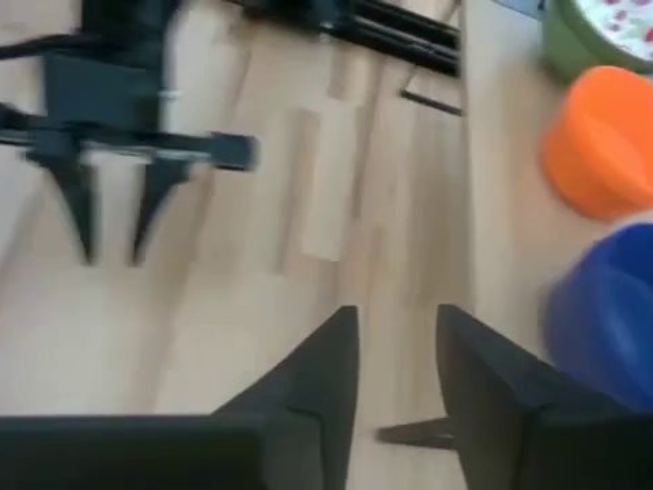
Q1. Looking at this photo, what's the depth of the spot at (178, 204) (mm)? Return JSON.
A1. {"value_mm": 418}

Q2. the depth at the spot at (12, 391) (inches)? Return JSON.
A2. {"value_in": 12.9}

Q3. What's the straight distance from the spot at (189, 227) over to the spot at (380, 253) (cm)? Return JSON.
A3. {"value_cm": 18.1}

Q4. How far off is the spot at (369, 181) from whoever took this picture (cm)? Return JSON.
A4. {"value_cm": 48.2}

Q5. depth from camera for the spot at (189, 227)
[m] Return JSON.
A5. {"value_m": 0.412}

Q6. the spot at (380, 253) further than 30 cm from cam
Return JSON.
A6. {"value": true}

